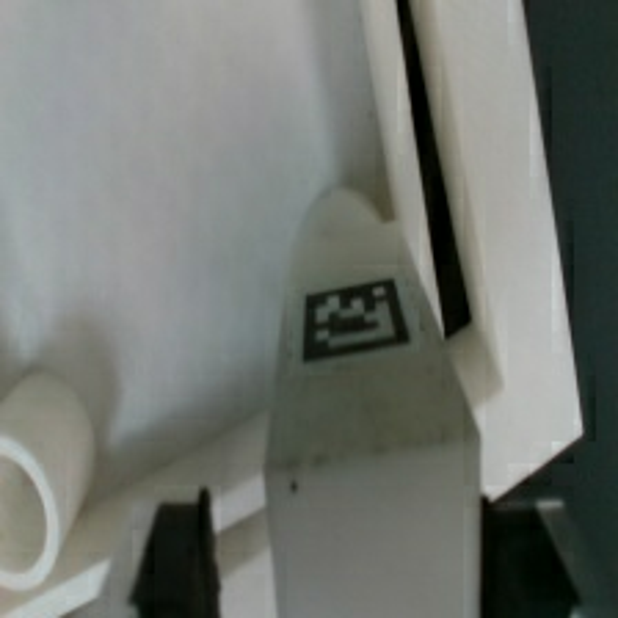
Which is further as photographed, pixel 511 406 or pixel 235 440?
pixel 235 440

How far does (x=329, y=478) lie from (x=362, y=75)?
0.093m

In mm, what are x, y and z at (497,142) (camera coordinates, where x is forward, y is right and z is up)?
(115, 48, 24)

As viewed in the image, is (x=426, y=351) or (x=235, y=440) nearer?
(x=426, y=351)

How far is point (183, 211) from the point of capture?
14.6 centimetres

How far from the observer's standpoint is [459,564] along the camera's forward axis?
0.217 ft

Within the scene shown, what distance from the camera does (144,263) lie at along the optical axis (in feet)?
0.491

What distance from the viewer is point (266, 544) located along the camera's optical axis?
0.471ft

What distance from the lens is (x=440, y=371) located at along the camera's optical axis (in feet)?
0.240

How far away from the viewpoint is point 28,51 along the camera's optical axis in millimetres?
136

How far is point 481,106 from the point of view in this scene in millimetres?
113

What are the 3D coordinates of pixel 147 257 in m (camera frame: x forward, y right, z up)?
(0.149, -0.057, 0.009)

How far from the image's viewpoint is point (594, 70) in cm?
13.9

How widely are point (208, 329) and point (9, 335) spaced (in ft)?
0.228

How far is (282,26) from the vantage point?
5.29 inches

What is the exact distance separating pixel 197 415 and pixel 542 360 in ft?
0.379

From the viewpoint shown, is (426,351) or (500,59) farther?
(500,59)

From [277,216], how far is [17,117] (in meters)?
0.084

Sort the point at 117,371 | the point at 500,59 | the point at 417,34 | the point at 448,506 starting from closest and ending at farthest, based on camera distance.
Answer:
1. the point at 448,506
2. the point at 500,59
3. the point at 417,34
4. the point at 117,371

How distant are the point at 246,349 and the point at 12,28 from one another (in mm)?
92

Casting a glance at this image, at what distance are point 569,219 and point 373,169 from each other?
0.222 feet

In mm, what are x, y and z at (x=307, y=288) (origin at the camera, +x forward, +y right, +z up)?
(105, -1, 2)

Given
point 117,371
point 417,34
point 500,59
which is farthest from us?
point 117,371
